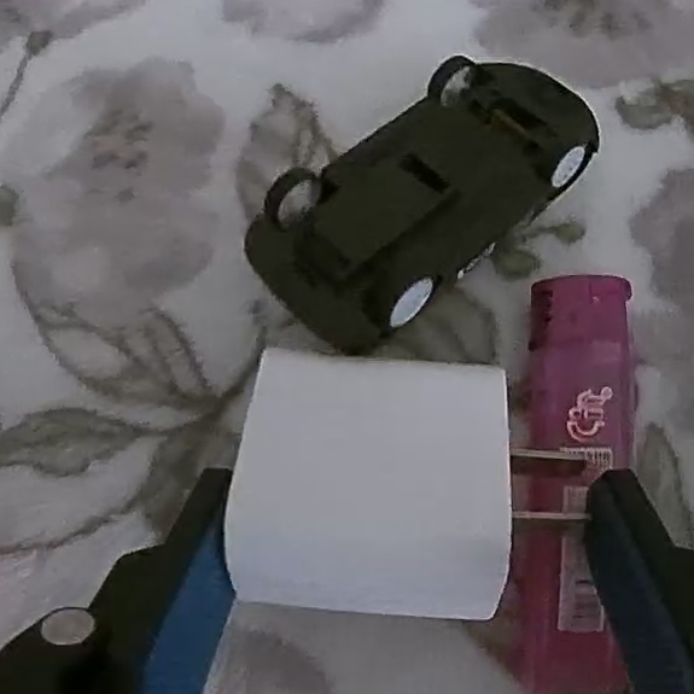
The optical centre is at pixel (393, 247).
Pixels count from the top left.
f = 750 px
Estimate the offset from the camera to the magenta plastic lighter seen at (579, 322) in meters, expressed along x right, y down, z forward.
(0.033, 0.007, 0.142)
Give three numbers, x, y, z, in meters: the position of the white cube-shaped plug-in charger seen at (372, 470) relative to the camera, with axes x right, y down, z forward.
(-0.005, 0.027, 0.109)
